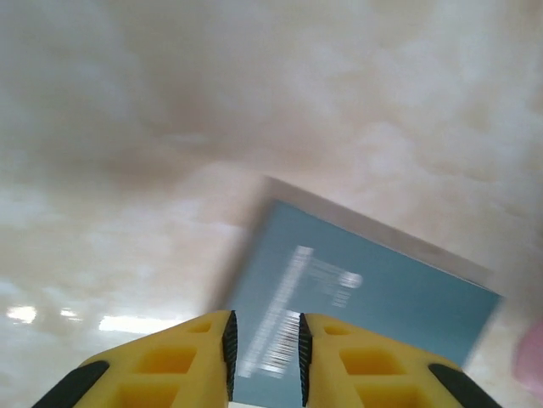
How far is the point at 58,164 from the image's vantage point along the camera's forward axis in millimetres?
116

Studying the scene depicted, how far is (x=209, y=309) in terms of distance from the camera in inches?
5.81

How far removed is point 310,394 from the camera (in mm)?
76

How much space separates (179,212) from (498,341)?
0.22m

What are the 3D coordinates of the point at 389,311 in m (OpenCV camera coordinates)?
(0.060, 0.051, 0.161)

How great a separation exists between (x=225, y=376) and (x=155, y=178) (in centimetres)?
7.8

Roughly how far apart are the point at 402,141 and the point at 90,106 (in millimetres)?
132

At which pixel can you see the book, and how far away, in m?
(373, 297), 0.157 m

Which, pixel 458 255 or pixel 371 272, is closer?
pixel 371 272

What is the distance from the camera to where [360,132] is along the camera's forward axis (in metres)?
0.15

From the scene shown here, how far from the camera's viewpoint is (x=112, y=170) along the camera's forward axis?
0.12m

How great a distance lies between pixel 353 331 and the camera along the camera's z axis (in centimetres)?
7.7

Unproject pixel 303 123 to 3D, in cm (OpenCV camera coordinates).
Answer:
(1.6, -3.5, 14.0)

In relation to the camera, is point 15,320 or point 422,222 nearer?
point 15,320

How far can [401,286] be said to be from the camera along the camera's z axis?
6.31 inches

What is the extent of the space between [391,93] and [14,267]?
6.57 inches

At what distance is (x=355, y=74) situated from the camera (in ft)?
0.46

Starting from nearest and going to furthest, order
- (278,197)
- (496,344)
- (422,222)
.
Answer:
(278,197)
(422,222)
(496,344)
